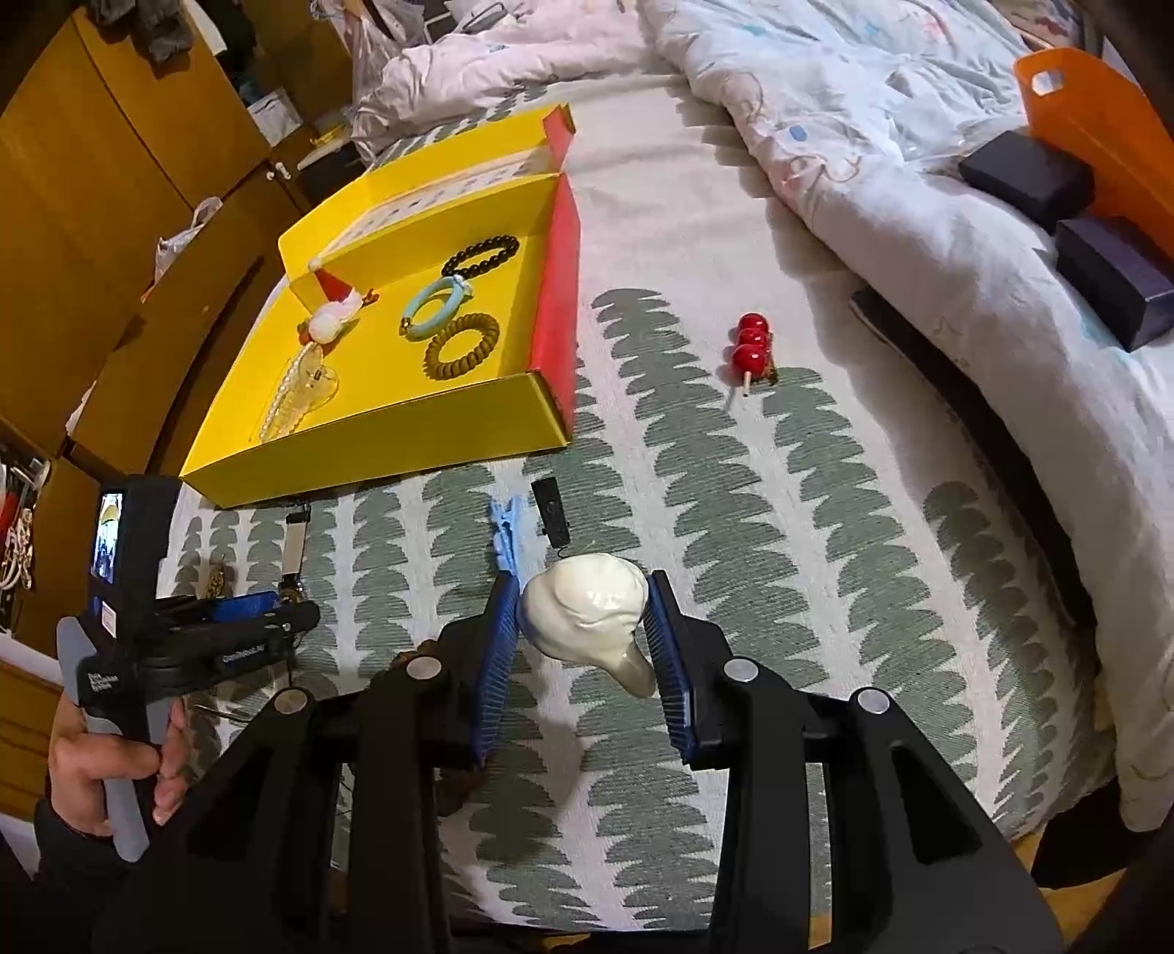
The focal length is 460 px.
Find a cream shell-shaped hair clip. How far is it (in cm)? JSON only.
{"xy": [587, 616], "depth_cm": 10.5}
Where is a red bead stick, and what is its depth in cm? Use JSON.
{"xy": [753, 346], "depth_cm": 22.4}
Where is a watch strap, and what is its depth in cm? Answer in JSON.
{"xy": [296, 544], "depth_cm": 28.0}
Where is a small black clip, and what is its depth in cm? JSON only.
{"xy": [551, 505], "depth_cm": 22.6}
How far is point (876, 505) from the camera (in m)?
0.189
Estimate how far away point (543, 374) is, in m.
0.194
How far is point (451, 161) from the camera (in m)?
0.509
